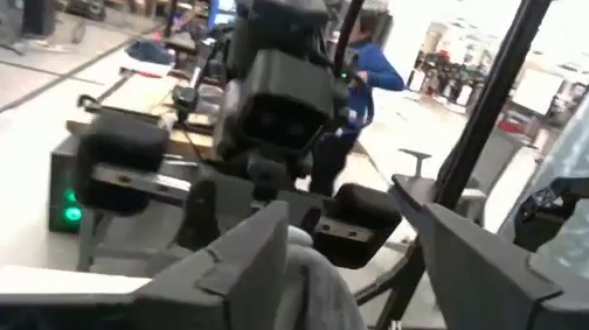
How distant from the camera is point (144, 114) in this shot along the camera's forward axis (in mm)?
1694

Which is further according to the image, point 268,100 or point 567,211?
point 567,211

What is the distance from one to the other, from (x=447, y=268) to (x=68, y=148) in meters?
2.286

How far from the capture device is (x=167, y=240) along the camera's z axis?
218.3 centimetres

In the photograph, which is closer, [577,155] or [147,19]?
[577,155]

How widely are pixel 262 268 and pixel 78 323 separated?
0.140ft

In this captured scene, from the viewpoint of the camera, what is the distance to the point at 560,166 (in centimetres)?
223.7

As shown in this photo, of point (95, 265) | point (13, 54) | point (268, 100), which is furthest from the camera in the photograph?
point (13, 54)

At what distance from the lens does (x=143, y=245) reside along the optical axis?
2.111m

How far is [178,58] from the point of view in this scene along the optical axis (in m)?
2.342

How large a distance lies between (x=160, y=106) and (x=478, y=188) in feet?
6.118

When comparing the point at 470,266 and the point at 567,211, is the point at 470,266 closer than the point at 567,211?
Yes

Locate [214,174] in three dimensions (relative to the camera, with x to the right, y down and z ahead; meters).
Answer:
(-0.046, 0.005, 0.226)

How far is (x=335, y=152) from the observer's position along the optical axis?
216.0 cm

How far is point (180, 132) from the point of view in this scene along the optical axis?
166.9cm

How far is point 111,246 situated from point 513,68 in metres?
2.054

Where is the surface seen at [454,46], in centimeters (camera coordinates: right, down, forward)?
(221.6, -165.7, 506.9)

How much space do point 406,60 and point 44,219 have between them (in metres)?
4.549

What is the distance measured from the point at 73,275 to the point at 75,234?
5.162ft

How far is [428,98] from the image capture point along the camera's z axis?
540.1 centimetres

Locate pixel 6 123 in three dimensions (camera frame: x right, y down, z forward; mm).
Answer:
(-2250, -331, 3108)

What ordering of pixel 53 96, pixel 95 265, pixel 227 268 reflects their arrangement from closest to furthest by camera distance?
pixel 227 268, pixel 95 265, pixel 53 96

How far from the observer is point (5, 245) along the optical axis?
2016mm
